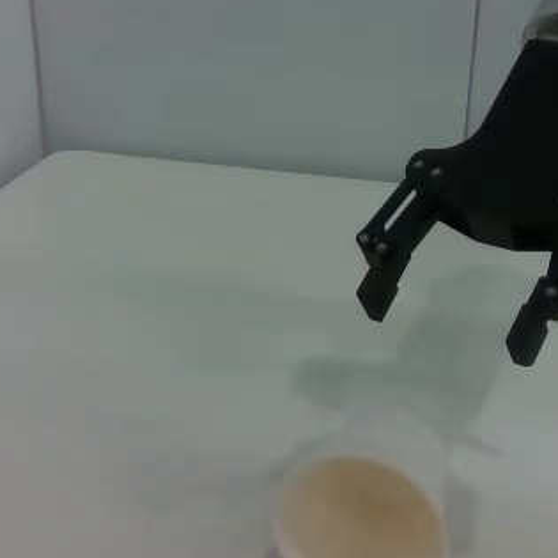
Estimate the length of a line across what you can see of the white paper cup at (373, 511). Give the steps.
Physical size ~ 7.7 cm
Edge pixels: (277, 511), (441, 511)
Apparent size = 441 - 277 = 164 px
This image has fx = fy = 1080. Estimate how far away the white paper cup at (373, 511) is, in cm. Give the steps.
Distance = focal length * physical size / apparent size = 1080 * 7.7 / 164 = 50.7 cm
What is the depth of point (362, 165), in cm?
93.8
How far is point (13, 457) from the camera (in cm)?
54.3
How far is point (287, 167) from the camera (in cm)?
95.4
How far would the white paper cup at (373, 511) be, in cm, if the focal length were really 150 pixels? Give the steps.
Distance = focal length * physical size / apparent size = 150 * 7.7 / 164 = 7.0 cm
